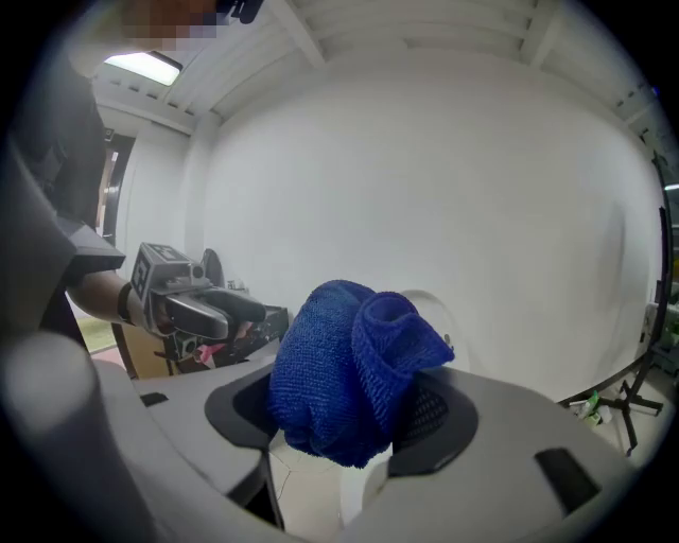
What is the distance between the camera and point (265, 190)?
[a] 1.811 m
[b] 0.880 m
[b] 0.880 m
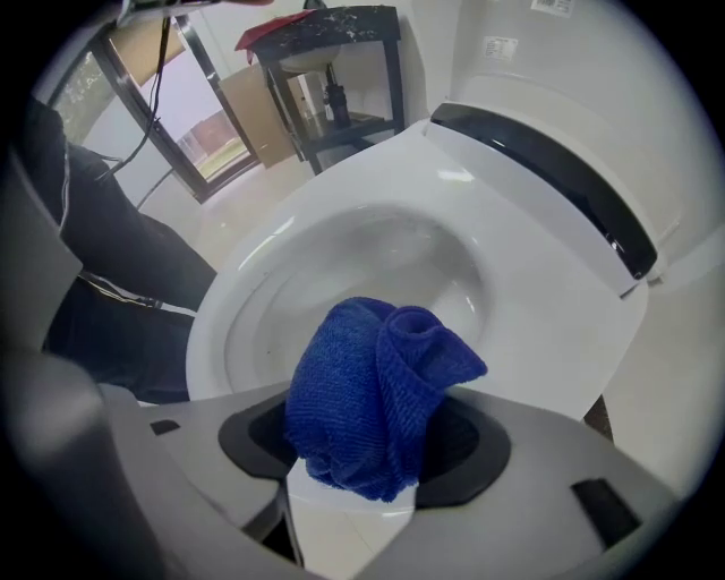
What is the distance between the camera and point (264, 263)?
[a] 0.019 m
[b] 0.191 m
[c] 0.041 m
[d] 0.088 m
[b] 0.191 m
